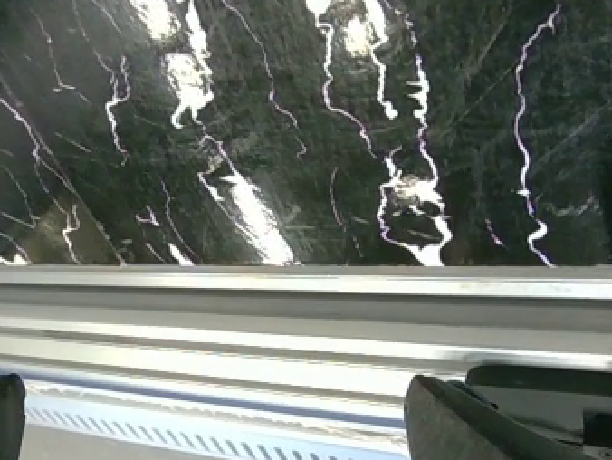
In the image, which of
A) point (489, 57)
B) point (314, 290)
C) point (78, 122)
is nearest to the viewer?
point (489, 57)

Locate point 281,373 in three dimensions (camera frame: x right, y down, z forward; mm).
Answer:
(-12, 69, 337)

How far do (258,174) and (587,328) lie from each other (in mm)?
127

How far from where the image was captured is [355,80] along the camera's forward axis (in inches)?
8.27

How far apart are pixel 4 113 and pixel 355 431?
0.22m

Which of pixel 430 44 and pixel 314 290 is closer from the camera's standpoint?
pixel 430 44

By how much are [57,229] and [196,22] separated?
0.14 m

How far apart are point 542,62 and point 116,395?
0.32 metres

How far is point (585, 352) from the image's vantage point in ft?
0.85

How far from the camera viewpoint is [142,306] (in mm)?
340

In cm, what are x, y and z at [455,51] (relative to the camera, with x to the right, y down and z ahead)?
(3.8, -4.6, 19.5)

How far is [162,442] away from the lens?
44.4 cm

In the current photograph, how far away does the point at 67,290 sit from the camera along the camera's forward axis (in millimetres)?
358

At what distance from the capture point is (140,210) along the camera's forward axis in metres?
0.28

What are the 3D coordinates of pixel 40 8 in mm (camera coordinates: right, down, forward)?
(-85, -71, 225)

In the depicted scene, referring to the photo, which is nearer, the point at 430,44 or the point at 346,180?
the point at 430,44

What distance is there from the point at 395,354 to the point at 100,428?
256mm

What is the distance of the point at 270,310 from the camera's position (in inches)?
12.13

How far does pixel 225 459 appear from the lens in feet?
1.41

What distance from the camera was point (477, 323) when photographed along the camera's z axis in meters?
0.27

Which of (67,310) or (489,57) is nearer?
(489,57)

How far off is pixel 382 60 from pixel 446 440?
115 mm

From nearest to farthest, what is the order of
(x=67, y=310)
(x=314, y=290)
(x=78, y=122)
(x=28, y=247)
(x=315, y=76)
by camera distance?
(x=315, y=76), (x=78, y=122), (x=314, y=290), (x=28, y=247), (x=67, y=310)
